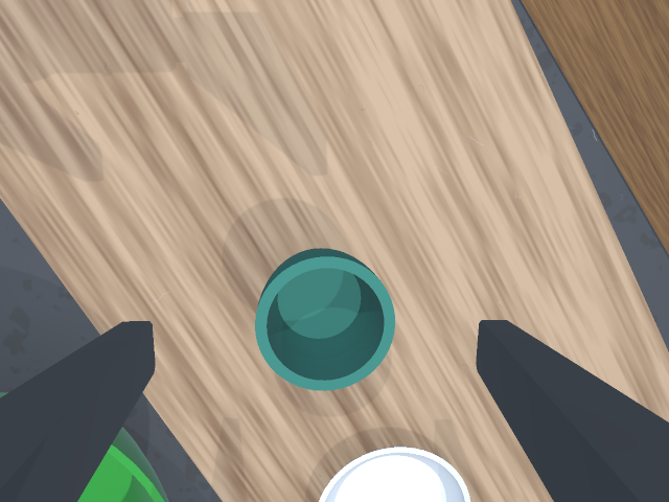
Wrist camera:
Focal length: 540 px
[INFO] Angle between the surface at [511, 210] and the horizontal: 0 deg
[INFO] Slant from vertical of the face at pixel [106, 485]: 90 deg
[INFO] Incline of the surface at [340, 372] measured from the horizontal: 87 deg
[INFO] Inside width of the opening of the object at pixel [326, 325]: 0.046 m
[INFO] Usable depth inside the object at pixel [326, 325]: 0.036 m
